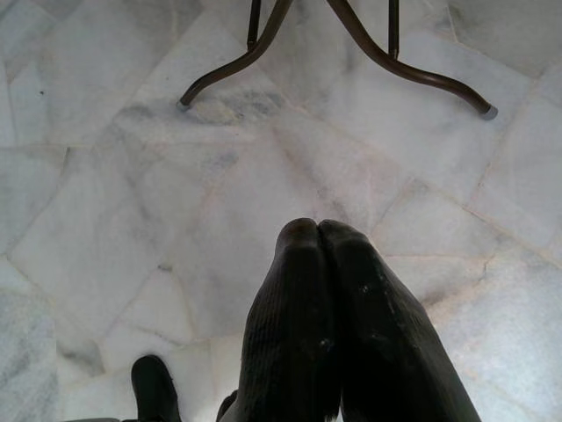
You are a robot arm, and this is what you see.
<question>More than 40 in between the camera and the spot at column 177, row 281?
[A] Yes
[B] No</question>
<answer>[B] No</answer>
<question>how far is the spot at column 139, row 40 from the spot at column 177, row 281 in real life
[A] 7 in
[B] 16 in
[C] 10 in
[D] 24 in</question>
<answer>[D] 24 in</answer>
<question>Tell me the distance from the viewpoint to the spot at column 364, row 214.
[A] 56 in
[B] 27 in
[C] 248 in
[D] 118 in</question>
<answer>[B] 27 in</answer>
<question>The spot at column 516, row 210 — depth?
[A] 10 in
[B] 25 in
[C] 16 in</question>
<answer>[B] 25 in</answer>
